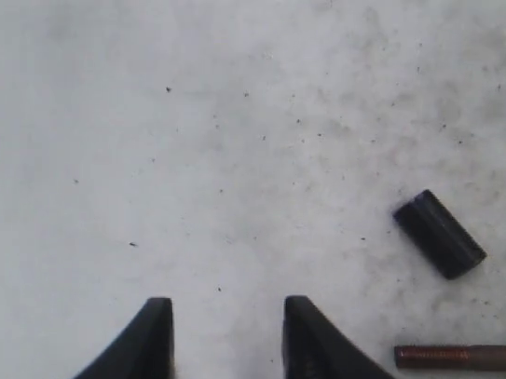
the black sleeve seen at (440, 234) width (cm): 1.8
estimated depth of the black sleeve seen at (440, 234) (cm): 17.6
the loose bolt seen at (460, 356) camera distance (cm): 17.7
